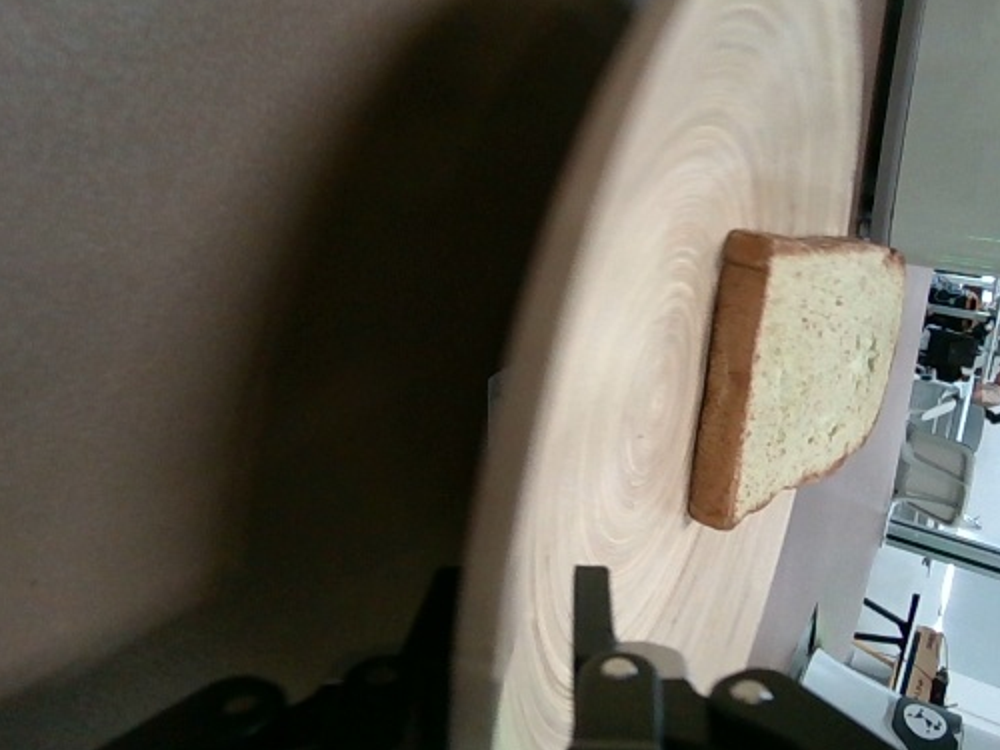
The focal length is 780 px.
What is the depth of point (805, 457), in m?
0.342
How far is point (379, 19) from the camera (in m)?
0.145
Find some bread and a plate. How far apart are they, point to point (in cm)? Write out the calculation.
Bread: at (799, 371), depth ≈ 31.0 cm
Plate: at (689, 231), depth ≈ 24.2 cm
Gap across the image ≈ 7.3 cm
Depth gap = 31.0 - 24.2 = 6.8 cm
Total distance = sqrt(gap across the image^2 + depth gap^2) = sqrt(7.3^2 + 6.8^2) = 10.0 cm
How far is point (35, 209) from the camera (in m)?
0.102
